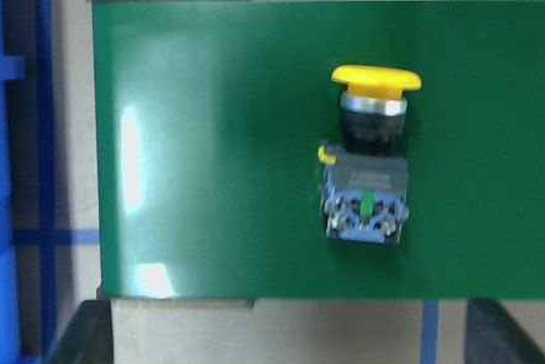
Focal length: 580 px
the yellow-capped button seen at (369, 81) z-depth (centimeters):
28
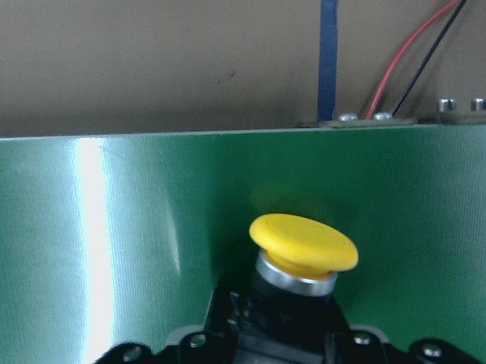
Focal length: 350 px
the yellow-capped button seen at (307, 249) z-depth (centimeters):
13
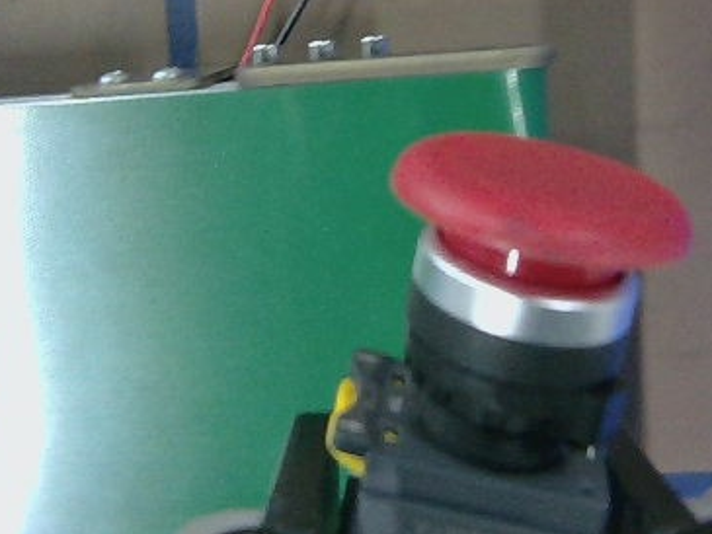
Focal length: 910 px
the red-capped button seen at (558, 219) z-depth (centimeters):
12
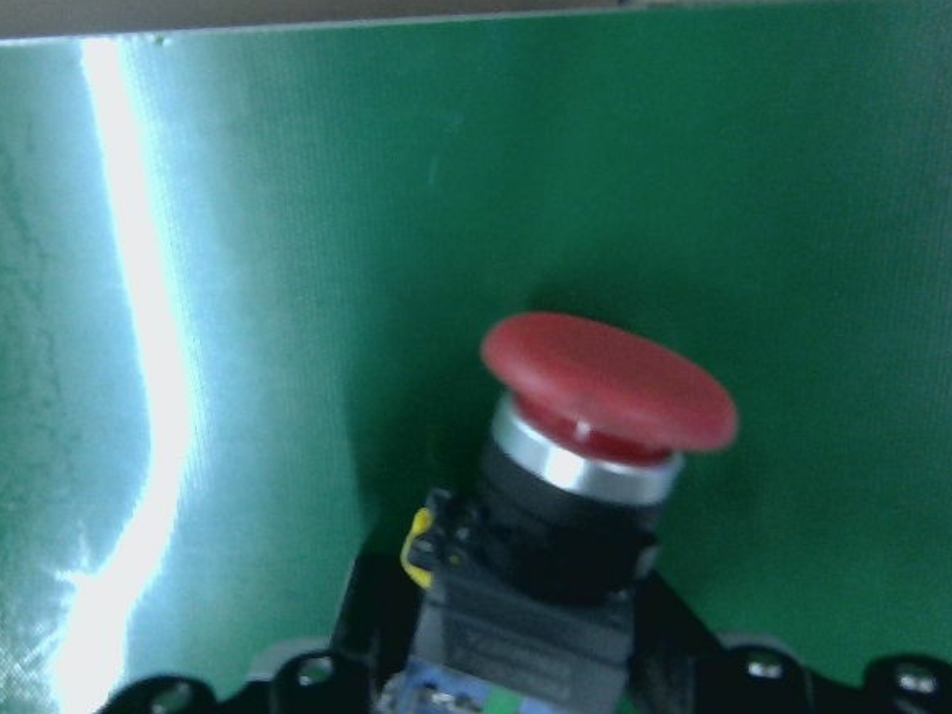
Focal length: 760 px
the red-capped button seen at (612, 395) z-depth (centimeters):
12
